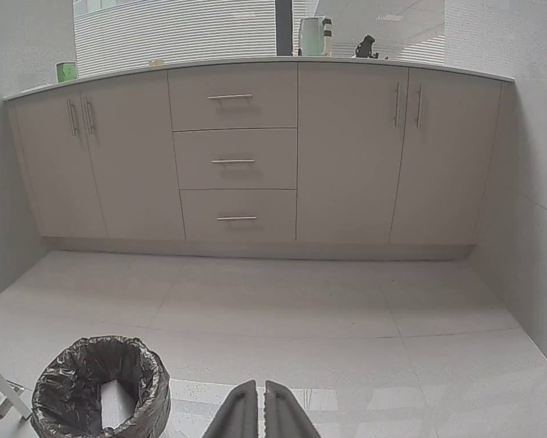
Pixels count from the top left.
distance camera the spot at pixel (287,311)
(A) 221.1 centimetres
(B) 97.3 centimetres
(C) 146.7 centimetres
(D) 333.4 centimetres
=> B
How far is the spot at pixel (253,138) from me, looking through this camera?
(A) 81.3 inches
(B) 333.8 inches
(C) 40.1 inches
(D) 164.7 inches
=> C
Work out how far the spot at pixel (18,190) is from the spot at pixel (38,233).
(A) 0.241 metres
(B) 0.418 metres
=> A
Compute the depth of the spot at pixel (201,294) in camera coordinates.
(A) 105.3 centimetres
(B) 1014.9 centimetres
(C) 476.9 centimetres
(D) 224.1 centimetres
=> A
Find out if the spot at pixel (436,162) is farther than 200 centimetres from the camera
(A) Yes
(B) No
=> B
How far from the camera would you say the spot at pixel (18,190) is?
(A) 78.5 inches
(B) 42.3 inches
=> B
